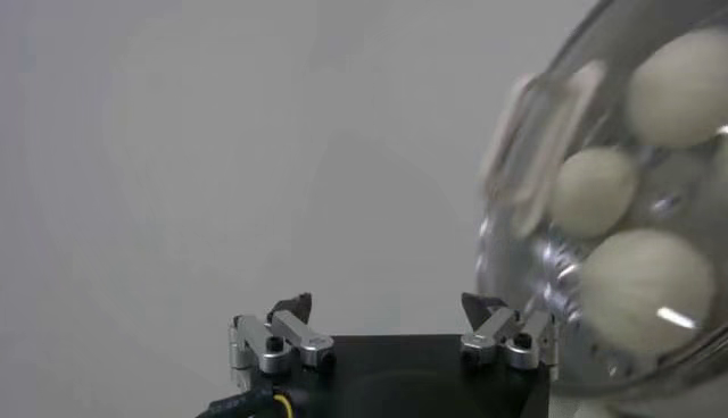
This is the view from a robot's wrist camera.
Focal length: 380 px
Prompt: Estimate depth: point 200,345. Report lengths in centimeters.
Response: ~58.4 cm

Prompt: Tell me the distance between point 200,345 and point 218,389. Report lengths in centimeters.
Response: ~7.3 cm

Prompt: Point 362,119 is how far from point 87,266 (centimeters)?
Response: ~47.9 cm

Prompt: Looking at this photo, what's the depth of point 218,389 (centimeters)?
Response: ~58.1 cm

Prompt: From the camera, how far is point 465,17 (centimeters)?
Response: ~55.0 cm

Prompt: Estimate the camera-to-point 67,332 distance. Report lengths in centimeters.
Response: ~58.1 cm

